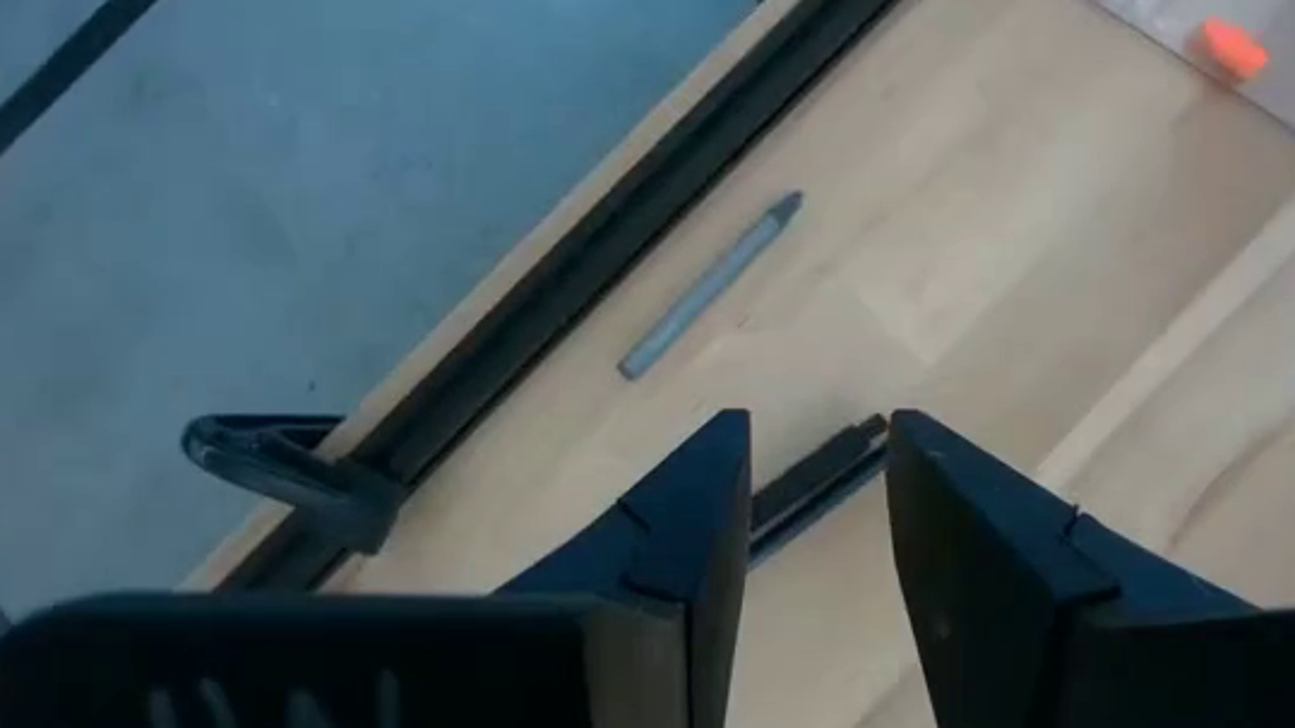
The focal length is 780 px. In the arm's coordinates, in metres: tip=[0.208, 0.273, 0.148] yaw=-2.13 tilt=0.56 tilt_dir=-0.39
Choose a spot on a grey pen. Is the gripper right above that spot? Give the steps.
Grey pen: at (731, 263)
Where the gripper would land: (833, 464)
Gap right in the picture ~ -0.034 m
Gap up in the picture ~ 0.069 m
Picture right, in the arm's axes = (cos(yaw), sin(yaw)) = (cos(-2.13), sin(-2.13)) = (-0.531, -0.848)
Picture up, in the arm's axes = (-sin(yaw), cos(yaw)) = (0.848, -0.531)
Move = gap right * picture right + gap up * picture up = -0.034 * (-0.531, -0.848) + 0.069 * (0.848, -0.531) = (0.077, -0.008) m
Target = tip + move = (0.208, 0.273) + (0.077, -0.008) = (0.285, 0.265) m
Length of the move = sqrt(0.077**2 + (-0.008)**2) = 0.077 m
Lined up (within 0.02 m)? 0.077 >= 0.02, so no
